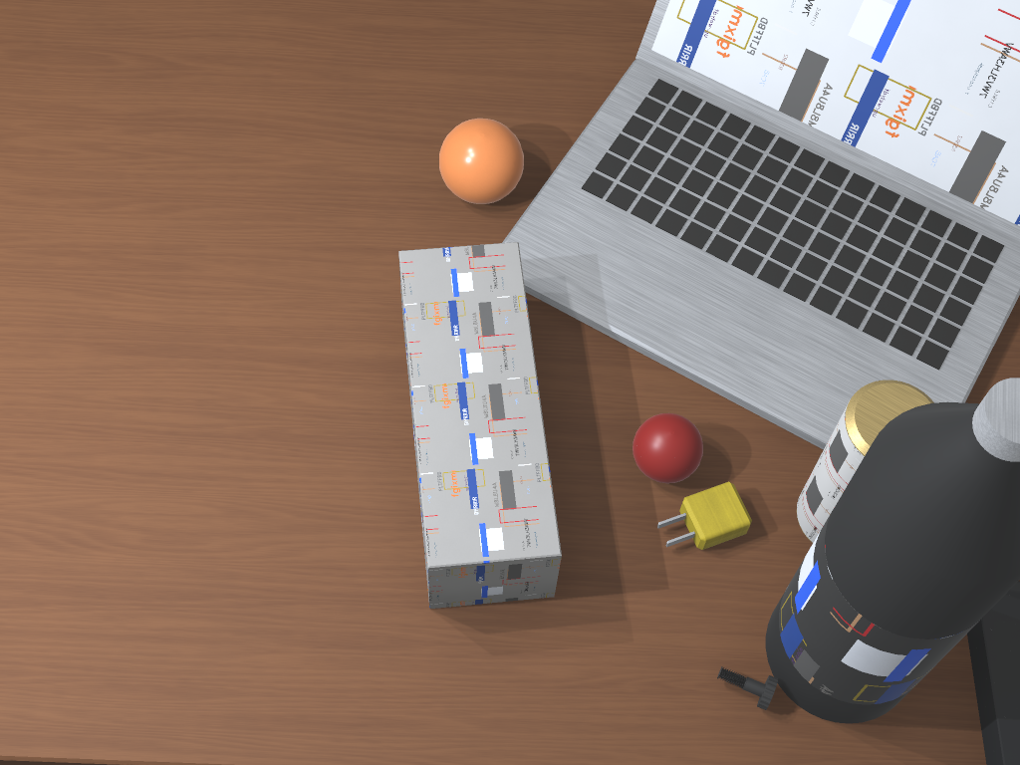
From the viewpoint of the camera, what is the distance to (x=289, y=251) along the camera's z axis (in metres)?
0.98

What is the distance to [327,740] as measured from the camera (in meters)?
0.83

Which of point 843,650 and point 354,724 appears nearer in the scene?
point 843,650

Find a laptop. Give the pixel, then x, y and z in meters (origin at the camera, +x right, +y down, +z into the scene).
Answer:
(797, 200), at (0.194, -0.123, 0.994)

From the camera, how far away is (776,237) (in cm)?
98.1

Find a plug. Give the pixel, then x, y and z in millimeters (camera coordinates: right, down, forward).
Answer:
(711, 517), at (120, 81, 877)

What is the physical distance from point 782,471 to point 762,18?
0.31m

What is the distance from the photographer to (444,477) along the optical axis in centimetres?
82.8

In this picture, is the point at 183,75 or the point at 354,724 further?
the point at 183,75

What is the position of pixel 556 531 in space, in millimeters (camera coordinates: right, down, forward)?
(26, 83, 816)

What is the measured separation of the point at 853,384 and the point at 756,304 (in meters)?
0.08

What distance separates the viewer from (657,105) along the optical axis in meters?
1.03

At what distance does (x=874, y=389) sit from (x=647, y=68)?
0.35 meters

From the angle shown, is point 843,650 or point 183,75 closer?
point 843,650

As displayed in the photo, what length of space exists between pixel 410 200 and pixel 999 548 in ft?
1.65

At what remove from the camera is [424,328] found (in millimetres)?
873

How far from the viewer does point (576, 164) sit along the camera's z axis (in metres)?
1.00

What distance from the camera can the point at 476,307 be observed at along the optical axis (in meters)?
0.88

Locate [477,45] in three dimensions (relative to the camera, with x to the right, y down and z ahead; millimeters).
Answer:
(-23, -244, 1064)
